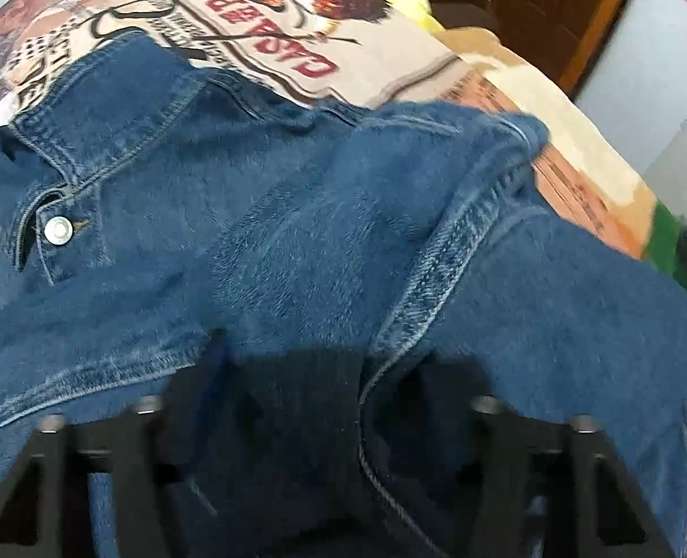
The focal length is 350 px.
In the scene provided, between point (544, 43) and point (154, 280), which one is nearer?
point (154, 280)

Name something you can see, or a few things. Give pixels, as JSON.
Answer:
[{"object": "blue denim jacket", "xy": [289, 222]}]

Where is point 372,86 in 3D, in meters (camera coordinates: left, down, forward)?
(-0.023, -0.143, 0.232)

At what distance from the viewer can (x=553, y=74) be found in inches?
50.30

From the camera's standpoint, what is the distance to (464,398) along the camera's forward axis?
0.262 ft

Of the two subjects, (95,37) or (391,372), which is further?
(95,37)

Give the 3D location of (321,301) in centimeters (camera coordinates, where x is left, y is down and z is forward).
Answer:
(0.7, 0.7, 10.7)

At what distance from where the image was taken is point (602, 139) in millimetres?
263

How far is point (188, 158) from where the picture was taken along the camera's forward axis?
0.17 metres

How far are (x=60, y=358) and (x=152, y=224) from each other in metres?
0.09

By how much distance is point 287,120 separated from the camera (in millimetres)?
189

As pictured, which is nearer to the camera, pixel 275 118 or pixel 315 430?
pixel 315 430

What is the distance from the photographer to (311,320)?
10.6 cm

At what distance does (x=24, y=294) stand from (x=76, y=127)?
104 millimetres

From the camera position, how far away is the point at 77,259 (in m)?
0.15

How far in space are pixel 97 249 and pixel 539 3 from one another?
2.07 m

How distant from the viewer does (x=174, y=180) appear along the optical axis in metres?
0.16

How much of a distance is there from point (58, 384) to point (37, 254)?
0.08m
